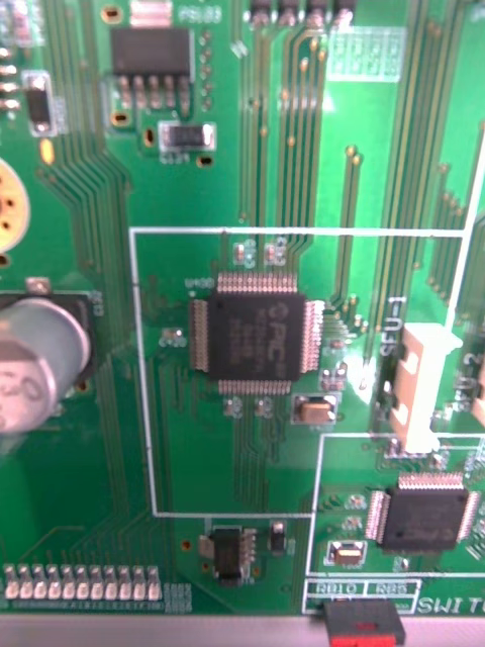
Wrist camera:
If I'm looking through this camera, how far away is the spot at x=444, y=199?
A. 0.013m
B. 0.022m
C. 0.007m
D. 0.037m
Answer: D. 0.037m
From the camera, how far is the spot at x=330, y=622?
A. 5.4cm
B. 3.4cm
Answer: A. 5.4cm
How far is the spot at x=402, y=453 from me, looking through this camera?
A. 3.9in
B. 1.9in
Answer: B. 1.9in
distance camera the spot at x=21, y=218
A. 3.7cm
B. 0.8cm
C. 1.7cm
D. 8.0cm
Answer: A. 3.7cm
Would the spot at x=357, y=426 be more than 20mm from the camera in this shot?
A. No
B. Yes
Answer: B. Yes
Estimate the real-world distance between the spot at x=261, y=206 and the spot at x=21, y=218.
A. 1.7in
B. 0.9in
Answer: B. 0.9in
